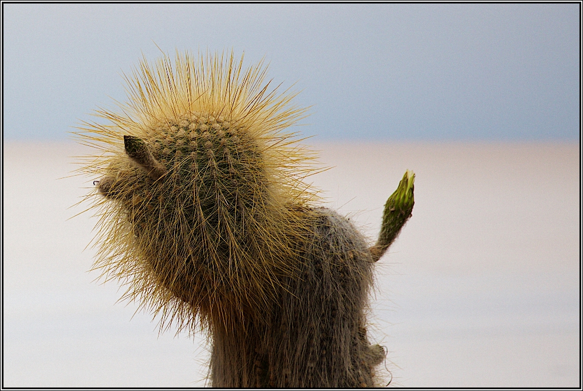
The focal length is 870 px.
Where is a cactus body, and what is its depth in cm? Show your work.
Pixel: (234, 226)
Edge pixels: (129, 79), (348, 385)
Size in the image = √((348 - 129)² + (385 - 79)²) = 376 px
Real size ≈ 45.0 cm
Depth = focal length × real size / size in the image = 870 × 45.0 / 376 = 104.1 cm
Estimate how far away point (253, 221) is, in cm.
100.7
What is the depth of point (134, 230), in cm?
101.2
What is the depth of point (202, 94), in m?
1.03
